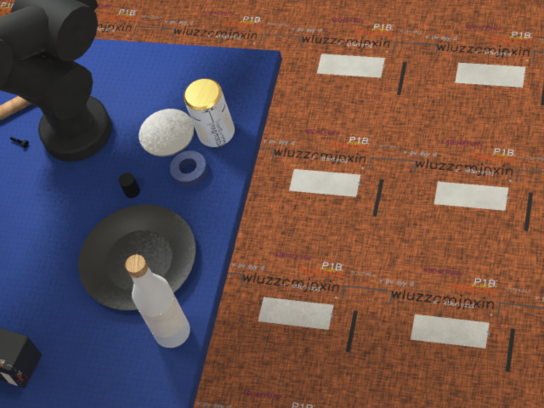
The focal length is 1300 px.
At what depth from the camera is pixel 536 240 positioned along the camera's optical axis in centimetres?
305.2

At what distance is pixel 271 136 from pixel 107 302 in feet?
4.14

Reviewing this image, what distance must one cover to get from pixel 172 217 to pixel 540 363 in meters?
1.07

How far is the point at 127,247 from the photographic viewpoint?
7.267 ft

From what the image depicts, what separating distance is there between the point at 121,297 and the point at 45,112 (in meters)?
0.36

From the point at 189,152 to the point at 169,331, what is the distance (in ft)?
1.20

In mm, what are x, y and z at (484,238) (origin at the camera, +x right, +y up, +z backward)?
(503, -81, -3079)

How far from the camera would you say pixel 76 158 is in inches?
91.40

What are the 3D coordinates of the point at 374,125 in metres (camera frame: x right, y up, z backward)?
(0.260, 0.199, -3.301)

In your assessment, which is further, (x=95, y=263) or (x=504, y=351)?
(x=504, y=351)

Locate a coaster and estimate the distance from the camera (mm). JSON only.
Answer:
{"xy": [167, 133], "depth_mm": 2327}

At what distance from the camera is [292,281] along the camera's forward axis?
3108 millimetres

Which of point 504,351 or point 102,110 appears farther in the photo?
point 504,351

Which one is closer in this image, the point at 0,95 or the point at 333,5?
the point at 0,95

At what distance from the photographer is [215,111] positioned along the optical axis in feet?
7.25

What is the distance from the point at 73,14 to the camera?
2110mm

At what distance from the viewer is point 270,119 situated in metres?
3.37

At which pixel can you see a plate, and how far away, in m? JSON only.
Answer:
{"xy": [127, 239], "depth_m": 2.224}

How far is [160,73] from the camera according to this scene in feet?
7.89
